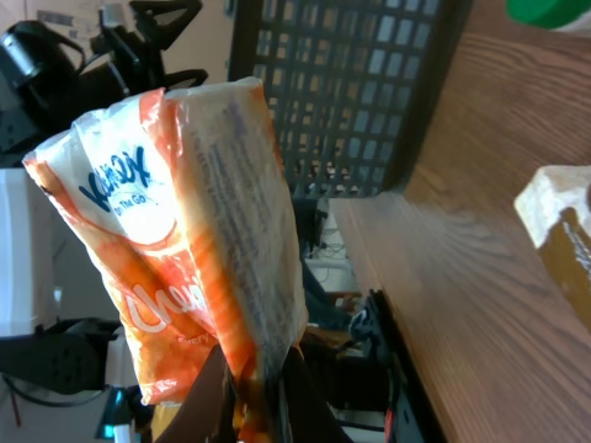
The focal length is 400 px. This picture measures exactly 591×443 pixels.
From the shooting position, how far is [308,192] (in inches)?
21.93

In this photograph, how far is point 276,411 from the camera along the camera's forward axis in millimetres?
81

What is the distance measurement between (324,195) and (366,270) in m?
0.17

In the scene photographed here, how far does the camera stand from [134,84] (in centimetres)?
44.3

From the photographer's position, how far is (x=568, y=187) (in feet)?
0.92

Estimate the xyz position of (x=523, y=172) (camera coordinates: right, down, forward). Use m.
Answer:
(0.195, -0.042, 0.357)

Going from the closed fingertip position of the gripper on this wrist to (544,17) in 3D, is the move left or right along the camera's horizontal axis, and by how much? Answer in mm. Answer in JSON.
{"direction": "right", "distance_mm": 157}

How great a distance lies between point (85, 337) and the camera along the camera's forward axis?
40.3 centimetres

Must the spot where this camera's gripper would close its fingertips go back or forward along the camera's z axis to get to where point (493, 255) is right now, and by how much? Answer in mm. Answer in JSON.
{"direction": "forward", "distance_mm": 285}

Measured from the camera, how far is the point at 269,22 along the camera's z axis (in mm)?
432

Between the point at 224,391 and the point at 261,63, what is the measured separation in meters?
0.44

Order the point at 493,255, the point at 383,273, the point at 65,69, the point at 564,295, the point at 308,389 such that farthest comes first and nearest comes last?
the point at 383,273 → the point at 65,69 → the point at 493,255 → the point at 564,295 → the point at 308,389

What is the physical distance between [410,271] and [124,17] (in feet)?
1.50

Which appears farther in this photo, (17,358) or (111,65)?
(111,65)

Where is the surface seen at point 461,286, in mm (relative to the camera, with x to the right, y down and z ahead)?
(166, 65, 419)

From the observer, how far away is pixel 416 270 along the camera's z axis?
505 millimetres

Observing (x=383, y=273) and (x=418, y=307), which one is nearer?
(x=418, y=307)

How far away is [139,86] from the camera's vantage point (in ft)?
1.46

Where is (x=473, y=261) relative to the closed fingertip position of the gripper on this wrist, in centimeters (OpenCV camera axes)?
(18.1, 0.5, 31.0)

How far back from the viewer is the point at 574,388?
0.29 meters

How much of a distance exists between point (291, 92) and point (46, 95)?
0.27 metres

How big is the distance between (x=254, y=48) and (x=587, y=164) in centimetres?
32.8

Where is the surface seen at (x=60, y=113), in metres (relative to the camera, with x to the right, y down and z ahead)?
(-0.251, -0.115, 0.405)

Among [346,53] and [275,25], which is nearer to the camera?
[275,25]

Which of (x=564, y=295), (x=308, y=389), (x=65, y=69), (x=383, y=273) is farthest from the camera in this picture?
(x=383, y=273)

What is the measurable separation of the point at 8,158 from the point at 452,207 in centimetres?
47.7

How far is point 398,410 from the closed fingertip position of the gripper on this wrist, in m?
0.44
